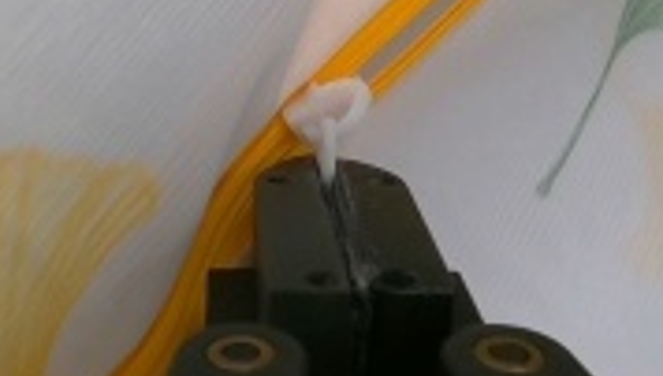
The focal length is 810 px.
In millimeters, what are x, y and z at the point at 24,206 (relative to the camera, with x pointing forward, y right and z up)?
(91, -36, -2)

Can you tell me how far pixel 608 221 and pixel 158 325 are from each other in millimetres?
92

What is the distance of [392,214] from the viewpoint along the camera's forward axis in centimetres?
9.6

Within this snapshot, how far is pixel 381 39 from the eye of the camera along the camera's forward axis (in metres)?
0.127

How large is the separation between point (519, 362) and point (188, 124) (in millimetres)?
52

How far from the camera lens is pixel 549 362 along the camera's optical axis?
7.3cm

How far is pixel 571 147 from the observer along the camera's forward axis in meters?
0.156

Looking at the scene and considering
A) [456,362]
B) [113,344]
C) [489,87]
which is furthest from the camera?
[489,87]

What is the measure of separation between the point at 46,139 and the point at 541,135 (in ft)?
0.305

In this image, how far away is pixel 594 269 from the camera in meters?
0.152

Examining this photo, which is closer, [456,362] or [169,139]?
[456,362]

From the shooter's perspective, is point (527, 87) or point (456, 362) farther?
point (527, 87)

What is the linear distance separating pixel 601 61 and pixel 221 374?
12.1 centimetres

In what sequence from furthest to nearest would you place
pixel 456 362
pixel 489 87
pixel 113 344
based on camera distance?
1. pixel 489 87
2. pixel 113 344
3. pixel 456 362

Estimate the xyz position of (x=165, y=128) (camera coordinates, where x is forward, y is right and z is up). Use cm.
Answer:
(10.1, -2.1, 0.8)

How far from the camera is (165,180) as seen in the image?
0.101 meters

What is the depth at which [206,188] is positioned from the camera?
0.350ft

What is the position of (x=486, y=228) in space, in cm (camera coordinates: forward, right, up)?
(13.2, 2.4, -0.7)

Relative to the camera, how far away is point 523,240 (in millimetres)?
139

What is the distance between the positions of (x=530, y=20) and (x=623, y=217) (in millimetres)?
41

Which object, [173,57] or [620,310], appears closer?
[173,57]

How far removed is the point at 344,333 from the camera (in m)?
0.081

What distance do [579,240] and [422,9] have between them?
5.2 cm
